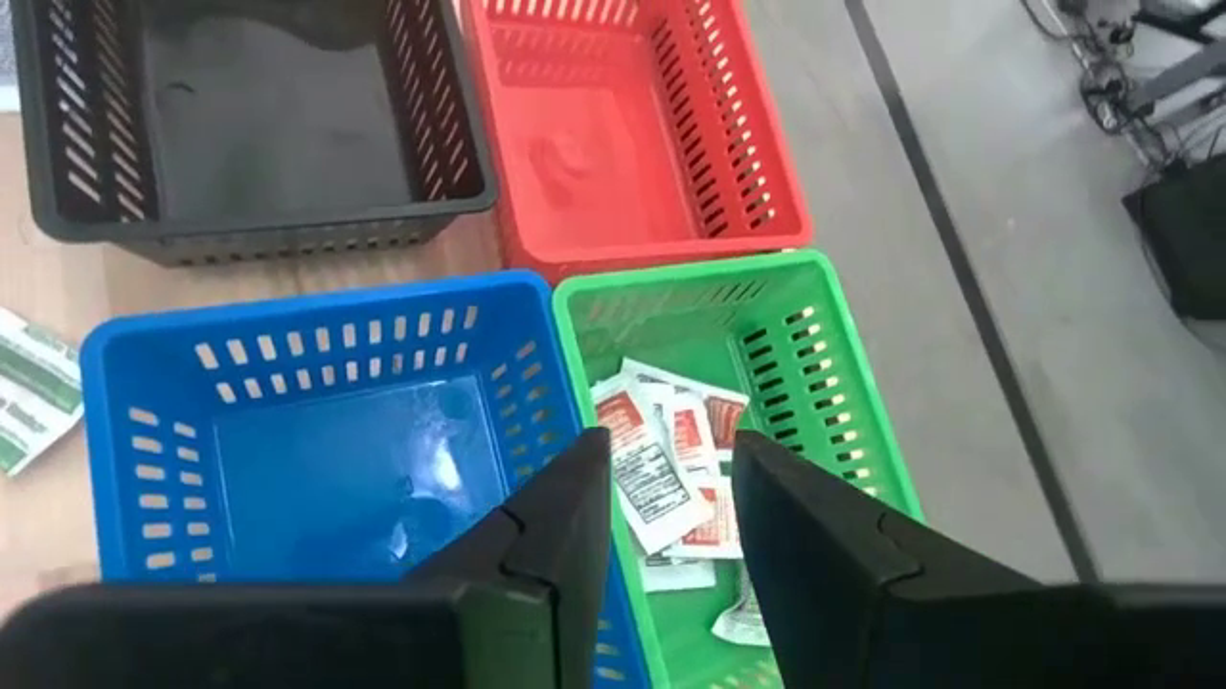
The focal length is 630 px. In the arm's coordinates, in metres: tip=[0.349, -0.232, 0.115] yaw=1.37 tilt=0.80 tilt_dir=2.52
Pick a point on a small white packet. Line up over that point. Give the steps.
Small white packet: at (665, 508)
Spot straight below the gripper: (504, 511)
Gap right in the picture ≈ 0.053 m
Gap up in the picture ≈ 0.002 m
Picture right, in the arm's axes = (cos(yaw), sin(yaw)) = (cos(1.37), sin(1.37)) = (0.199, 0.980)
Picture up, in the arm's axes = (-sin(yaw), cos(yaw)) = (-0.980, 0.199)
Move = gap right × picture right + gap up × picture up = 0.053 × (0.199, 0.980) + 0.002 × (-0.980, 0.199) = (0.009, 0.052) m
Target = tip + move = (0.349, -0.232) + (0.009, 0.052) = (0.358, -0.180) m
Distance to move = √(0.009² + 0.052²) = 0.053 m
Lined up to begin with (within 0.02 m)? 0.053 ≥ 0.02, so no
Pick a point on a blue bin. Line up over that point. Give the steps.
Blue bin: at (320, 427)
Spot straight below the gripper: (504, 511)
Gap right in the picture ≈ -0.062 m
Gap up in the picture ≈ 0.023 m
Picture right, in the arm's axes = (cos(yaw), sin(yaw)) = (cos(1.37), sin(1.37)) = (0.199, 0.980)
Picture up, in the arm's axes = (-sin(yaw), cos(yaw)) = (-0.980, 0.199)
Move = gap right × picture right + gap up × picture up = -0.062 × (0.199, 0.980) + 0.023 × (-0.980, 0.199) = (-0.035, -0.056) m
Target = tip + move = (0.349, -0.232) + (-0.035, -0.056) = (0.314, -0.288) m
Distance to move = √((-0.035)² + (-0.056)²) = 0.066 m
Lined up to begin with (within 0.02 m)? 0.066 ≥ 0.02, so no
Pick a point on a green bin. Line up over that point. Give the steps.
Green bin: at (738, 322)
Spot straight below the gripper: (504, 511)
Gap right in the picture ≈ 0.090 m
Gap up in the picture ≈ 0.080 m
Picture right, in the arm's axes = (cos(yaw), sin(yaw)) = (cos(1.37), sin(1.37)) = (0.199, 0.980)
Picture up, in the arm's axes = (-sin(yaw), cos(yaw)) = (-0.980, 0.199)
Move = gap right × picture right + gap up × picture up = 0.090 × (0.199, 0.980) + 0.080 × (-0.980, 0.199) = (-0.060, 0.104) m
Target = tip + move = (0.349, -0.232) + (-0.060, 0.104) = (0.289, -0.128) m
Distance to move = √((-0.060)² + 0.104²) = 0.120 m
Lined up to begin with (within 0.02 m)? 0.120 ≥ 0.02, so no
